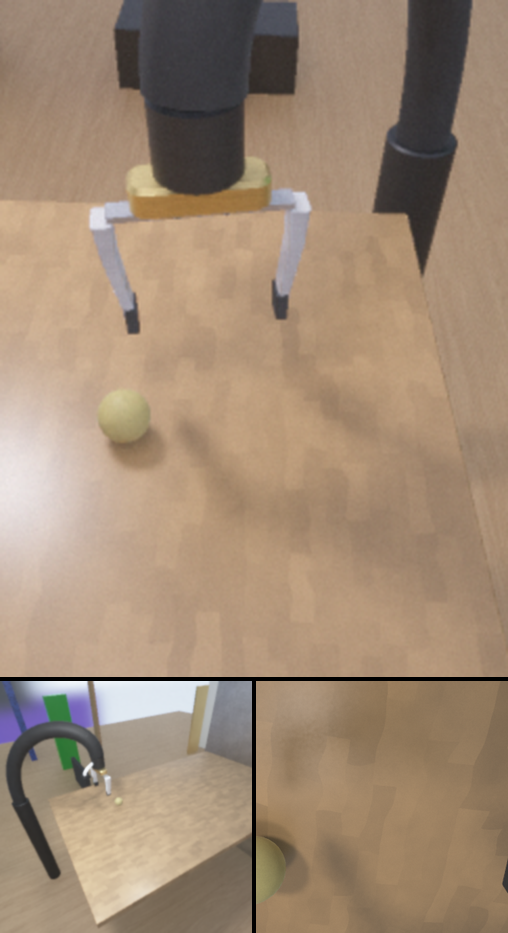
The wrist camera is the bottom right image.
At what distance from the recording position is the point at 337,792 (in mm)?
187

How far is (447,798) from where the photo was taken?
0.194m

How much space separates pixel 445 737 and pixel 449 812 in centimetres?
5.1

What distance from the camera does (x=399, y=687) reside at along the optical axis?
163 millimetres

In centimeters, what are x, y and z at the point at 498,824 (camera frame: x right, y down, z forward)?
(7.9, 1.2, 20.6)

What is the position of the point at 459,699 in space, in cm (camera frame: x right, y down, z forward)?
(4.4, -6.0, 16.8)

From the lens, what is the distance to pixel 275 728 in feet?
0.547

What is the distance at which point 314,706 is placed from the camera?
16.3cm

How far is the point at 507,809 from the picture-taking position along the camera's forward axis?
20.1 cm

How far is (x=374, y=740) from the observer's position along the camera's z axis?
0.174m

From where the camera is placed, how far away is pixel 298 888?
0.716 feet

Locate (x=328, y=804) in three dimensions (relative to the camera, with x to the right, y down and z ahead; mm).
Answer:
(-35, -2, 190)

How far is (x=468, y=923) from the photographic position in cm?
24.5

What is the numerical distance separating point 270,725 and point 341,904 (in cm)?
14.2
